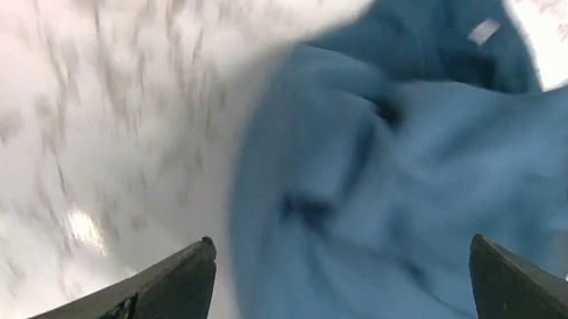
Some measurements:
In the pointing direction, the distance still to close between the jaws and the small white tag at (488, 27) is 28.3 cm.
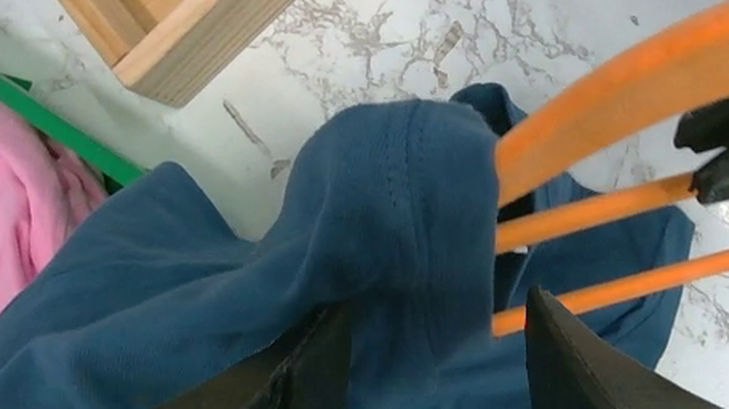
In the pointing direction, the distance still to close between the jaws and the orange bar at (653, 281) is 3.3 cm.
